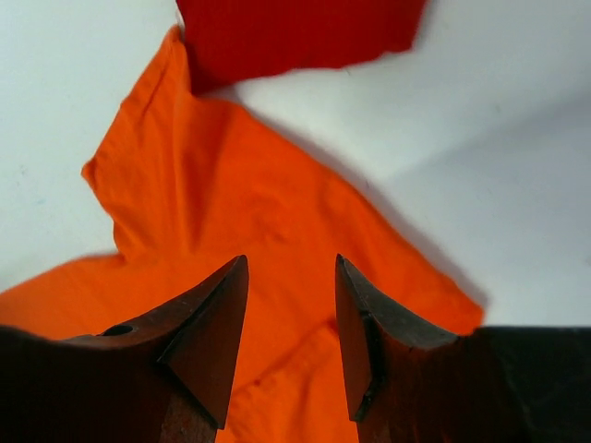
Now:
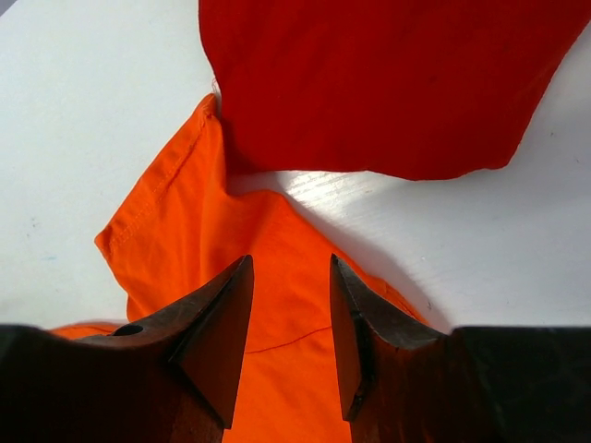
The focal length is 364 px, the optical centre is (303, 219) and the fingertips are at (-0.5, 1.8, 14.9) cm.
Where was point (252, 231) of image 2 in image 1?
[218, 141]
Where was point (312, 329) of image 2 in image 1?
[275, 222]
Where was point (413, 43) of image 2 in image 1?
out of view
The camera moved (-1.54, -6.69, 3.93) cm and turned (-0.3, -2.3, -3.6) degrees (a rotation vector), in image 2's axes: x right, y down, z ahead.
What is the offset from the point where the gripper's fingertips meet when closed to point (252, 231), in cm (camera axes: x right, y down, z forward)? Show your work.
In image 1: (218, 141)
Lens distortion: small
Corrected for the turn = (218, 141) rotated by (0.3, 2.3, 3.6) degrees = (238, 135)
Parallax in y = 135 - 231 = -96 px
Pixels from centre = 135 - 219 = -84 px
Depth = (focal length * move down - pixels from centre * move ahead) / parallax = (364 * (-6.69) - (-84) * 3.93) / (-96) = (-2435.16 - (-330.12)) / (-96) = -2105.04 / (-96) = 21.9 cm
Right of the camera = (x - centre x) * depth / focal length = (252 - 303) * 21.9 / 364 = -3.1 cm
Down from the camera = (y - centre y) * depth / focal length = (231 - 219) * 21.9 / 364 = 0.7 cm
From the fingertips = (right, down, depth) - fingertips = (-3.1, 0.7, 21.9) - (-0.5, 1.8, 14.9) = (-2.6, -1.1, 7.0) cm
Is that point where the fingertips would close? no
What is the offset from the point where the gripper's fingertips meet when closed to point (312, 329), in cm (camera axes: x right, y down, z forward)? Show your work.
In image 1: (275, 222)
Lens distortion: small
Corrected for the turn = (275, 222) rotated by (0.3, 2.3, 3.6) degrees = (290, 219)
Parallax in y = 219 - 329 = -110 px
Pixels from centre = 219 - 219 = 0 px
Depth = (focal length * move down - pixels from centre * move ahead) / parallax = (364 * (-6.69) - 0 * 3.93) / (-110) = (-2435.16 - 0) / (-110) = -2435.16 / (-110) = 22.1 cm
Right of the camera = (x - centre x) * depth / focal length = (312 - 303) * 22.1 / 364 = 0.5 cm
Down from the camera = (y - centre y) * depth / focal length = (329 - 219) * 22.1 / 364 = 6.7 cm
From the fingertips = (right, down, depth) - fingertips = (0.5, 6.7, 22.1) - (-0.5, 1.8, 14.9) = (1.0, 4.9, 7.2) cm
Is that point where the fingertips would close? no
